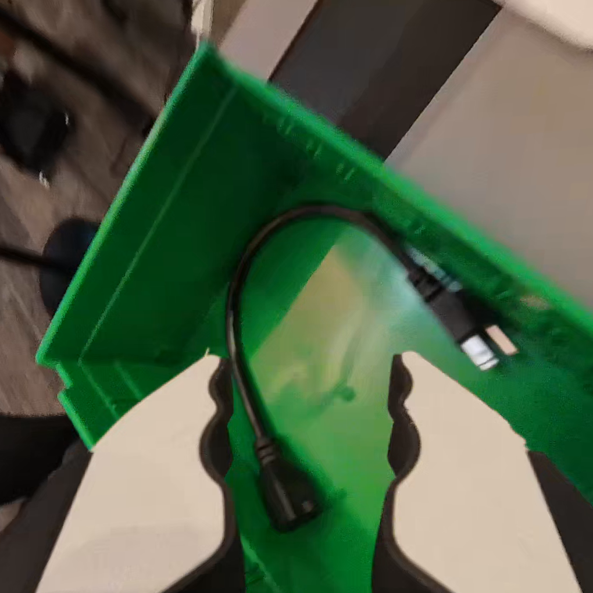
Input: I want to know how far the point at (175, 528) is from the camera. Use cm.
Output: 6.9
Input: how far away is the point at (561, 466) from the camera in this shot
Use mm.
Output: 220
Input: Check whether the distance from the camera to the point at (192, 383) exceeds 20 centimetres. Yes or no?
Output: No
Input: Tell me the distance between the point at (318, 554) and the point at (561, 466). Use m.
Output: 0.157
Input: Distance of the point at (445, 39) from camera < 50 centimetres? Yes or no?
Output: Yes
